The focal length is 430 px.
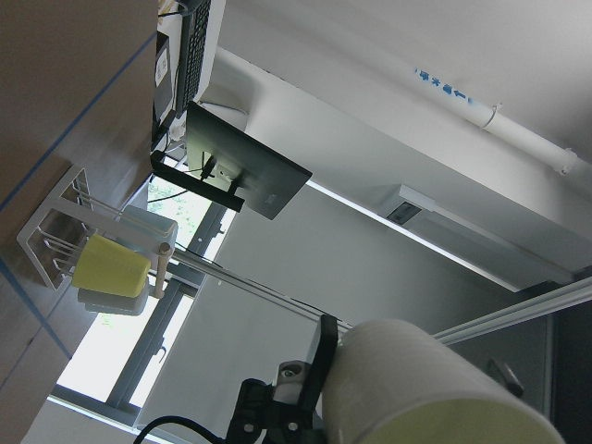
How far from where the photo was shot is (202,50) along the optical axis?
4.303ft

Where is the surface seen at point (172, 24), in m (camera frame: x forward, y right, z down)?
(1.029, -0.297, -0.479)

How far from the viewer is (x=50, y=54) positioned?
0.438 metres

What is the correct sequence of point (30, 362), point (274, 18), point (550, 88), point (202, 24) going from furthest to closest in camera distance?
point (550, 88) > point (274, 18) > point (202, 24) > point (30, 362)

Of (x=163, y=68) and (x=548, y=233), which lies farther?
(x=548, y=233)

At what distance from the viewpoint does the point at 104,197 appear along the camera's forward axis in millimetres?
804

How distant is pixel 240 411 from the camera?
288 millimetres

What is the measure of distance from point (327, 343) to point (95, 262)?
402 mm

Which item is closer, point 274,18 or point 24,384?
point 24,384

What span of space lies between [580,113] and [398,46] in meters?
1.185

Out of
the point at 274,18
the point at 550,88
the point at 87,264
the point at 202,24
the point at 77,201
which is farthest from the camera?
the point at 550,88

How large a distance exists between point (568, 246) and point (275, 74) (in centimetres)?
203.9

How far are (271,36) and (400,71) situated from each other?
0.744 metres

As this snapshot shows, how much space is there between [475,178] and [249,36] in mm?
1474

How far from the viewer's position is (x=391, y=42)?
2638 millimetres

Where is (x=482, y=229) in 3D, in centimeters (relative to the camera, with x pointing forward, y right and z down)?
(274.3, 118.6, 3.4)

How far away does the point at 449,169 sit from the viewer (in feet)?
7.937

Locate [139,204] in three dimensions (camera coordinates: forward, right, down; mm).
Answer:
(1071, -391, -49)

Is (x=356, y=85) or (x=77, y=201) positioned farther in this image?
(x=356, y=85)

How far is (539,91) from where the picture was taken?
2584 millimetres

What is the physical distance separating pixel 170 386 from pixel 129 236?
1960 millimetres

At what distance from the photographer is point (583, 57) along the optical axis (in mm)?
2344

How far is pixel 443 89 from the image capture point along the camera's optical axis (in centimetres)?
242.3
